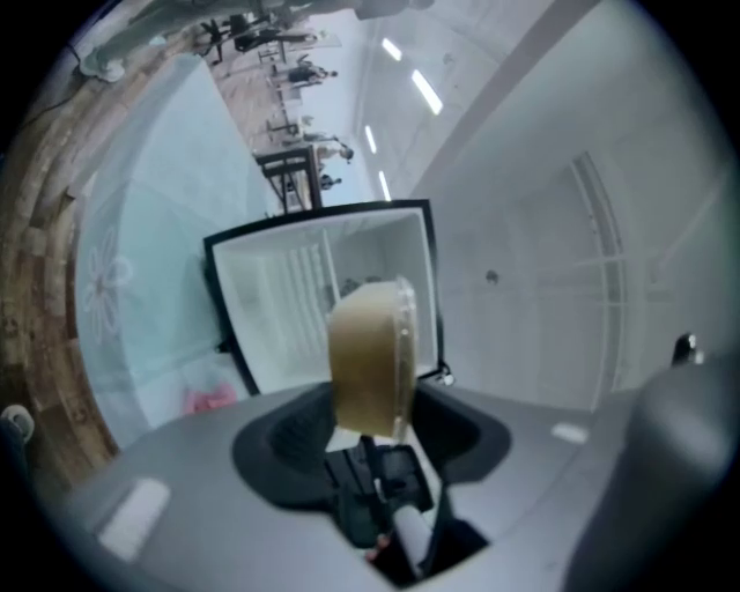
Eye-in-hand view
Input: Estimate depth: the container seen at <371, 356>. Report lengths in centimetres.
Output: 9.9 cm.
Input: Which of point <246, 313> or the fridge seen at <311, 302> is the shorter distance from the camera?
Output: Point <246, 313> is in front.
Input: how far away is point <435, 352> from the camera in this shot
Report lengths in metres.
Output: Approximately 0.399 m.
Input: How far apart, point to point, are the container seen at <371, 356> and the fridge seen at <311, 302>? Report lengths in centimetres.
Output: ~45.7 cm
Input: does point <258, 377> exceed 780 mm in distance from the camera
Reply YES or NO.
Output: NO
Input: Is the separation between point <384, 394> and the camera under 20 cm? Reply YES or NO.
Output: YES
